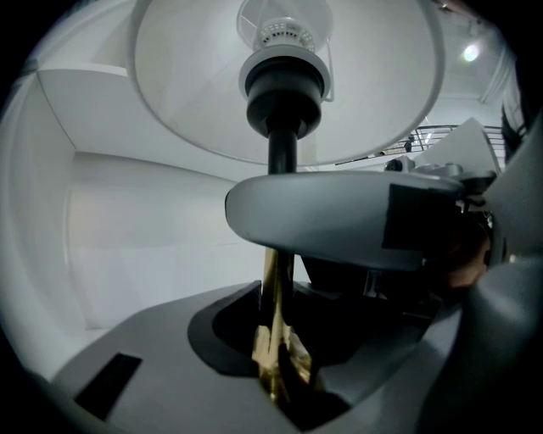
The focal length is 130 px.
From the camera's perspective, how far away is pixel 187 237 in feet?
1.065

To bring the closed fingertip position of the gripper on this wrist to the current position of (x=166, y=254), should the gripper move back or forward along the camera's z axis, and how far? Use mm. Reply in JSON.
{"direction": "forward", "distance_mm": 168}

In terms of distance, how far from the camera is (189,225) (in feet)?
1.092

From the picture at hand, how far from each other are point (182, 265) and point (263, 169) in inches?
14.31

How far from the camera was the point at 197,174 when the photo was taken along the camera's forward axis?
1.136ft

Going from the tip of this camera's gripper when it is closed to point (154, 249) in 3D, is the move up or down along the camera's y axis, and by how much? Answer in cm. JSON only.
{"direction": "down", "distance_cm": 3.1}

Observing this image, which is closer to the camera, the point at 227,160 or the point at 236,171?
the point at 227,160

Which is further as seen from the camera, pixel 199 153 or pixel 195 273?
pixel 195 273

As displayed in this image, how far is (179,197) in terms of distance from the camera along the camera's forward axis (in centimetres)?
31.1

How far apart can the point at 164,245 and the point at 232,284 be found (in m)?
0.260

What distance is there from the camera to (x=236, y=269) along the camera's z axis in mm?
437

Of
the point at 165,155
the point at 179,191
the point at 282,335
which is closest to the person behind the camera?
the point at 282,335

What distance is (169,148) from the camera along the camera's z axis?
0.209 m

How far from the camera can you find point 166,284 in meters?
0.265

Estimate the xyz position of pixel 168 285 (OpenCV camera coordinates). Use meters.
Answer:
(-0.282, 0.188, 0.268)

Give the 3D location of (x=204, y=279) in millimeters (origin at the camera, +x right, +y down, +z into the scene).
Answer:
(-209, 196, 350)

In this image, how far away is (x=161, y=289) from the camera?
252 mm

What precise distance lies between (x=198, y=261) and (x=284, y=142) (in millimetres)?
396

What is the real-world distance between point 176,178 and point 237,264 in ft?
1.140

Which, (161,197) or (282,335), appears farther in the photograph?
(161,197)

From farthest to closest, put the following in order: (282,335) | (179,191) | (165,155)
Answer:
(179,191) → (165,155) → (282,335)

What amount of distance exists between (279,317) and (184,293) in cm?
36.8

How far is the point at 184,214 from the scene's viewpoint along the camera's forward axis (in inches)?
12.68

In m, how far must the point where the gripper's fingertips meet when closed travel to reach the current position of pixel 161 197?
0.355

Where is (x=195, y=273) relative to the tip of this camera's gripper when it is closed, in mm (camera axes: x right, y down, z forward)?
(-236, 117, 222)

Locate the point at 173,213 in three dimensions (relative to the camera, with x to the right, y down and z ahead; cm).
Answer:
(-26.8, -1.0, 29.9)

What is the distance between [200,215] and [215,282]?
223 mm
